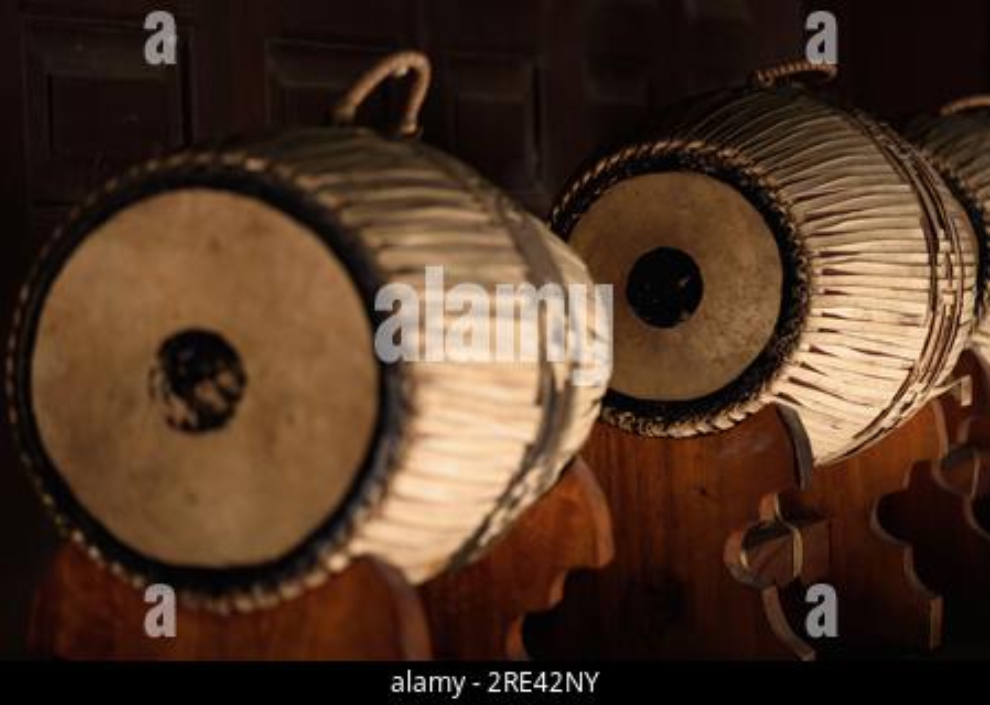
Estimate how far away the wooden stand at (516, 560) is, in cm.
181.4
